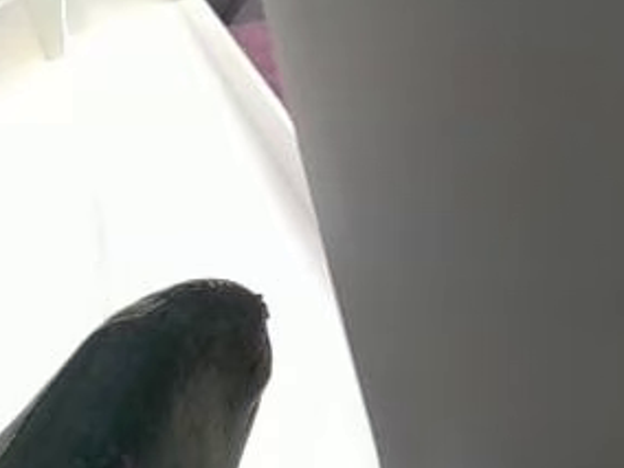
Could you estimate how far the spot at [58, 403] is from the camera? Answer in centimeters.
7.2 cm
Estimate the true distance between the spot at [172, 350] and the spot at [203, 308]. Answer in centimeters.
0.9 cm
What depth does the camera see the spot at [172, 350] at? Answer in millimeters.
78 mm
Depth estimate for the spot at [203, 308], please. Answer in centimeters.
8.7 cm
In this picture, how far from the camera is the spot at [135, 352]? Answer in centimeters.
7.7 cm
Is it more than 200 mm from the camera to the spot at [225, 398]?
no
